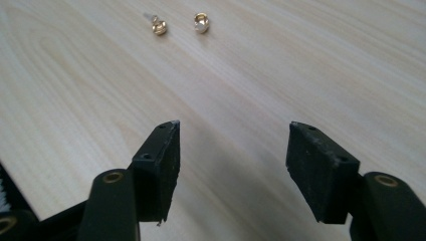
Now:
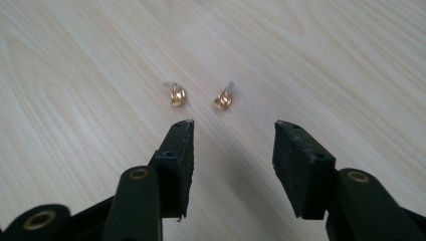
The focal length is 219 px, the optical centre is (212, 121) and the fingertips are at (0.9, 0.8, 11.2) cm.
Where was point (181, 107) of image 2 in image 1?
[163, 37]
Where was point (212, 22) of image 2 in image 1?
out of view
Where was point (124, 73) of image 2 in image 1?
[109, 19]
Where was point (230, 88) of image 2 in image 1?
[207, 15]
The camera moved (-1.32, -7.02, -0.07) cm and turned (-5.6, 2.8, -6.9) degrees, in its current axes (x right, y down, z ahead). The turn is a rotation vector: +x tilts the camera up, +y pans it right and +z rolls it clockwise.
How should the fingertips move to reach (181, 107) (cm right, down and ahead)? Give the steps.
Match in image 1: (163, 37)
Lens distortion: small
Corrected for the turn = (163, 37) rotated by (5.6, -2.8, 6.9) degrees = (162, 4)
Parallax in y = 4 - 107 = -103 px
Pixels from centre = 4 - 121 = -117 px
Depth = (focal length · move down - pixels from centre · move ahead) / parallax = (219 · (-7.02) - (-117) · (-0.07)) / (-103) = (-1537.38 - 8.19) / (-103) = -1545.57 / (-103) = 15.0 cm
Right of the camera = (x - centre x) · depth / focal length = (181 - 212) · 15.0 / 219 = -2.1 cm
Down from the camera = (y - centre y) · depth / focal length = (107 - 121) · 15.0 / 219 = -1.0 cm
Offset = (right, down, depth) - fingertips = (-2.1, -1.0, 15.0) - (0.9, 0.8, 11.2) = (-3.0, -1.8, 3.8) cm
Would closing now pinch that exact spot? no
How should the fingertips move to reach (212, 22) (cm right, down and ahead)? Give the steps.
Match in image 1: out of view, so can't triangulate
Depth ≈ 16.5 cm
Right of the camera = (x - centre x) · depth / focal length = (212 - 212) · 16.5 / 219 = 0.0 cm
Down from the camera = (y - centre y) · depth / focal length = (22 - 121) · 16.5 / 219 = -7.5 cm
Offset = (right, down, depth) - fingertips = (0.0, -7.5, 16.5) - (0.9, 0.8, 11.2) = (-0.9, -8.3, 5.3) cm
Would closing now pinch that exact spot? no
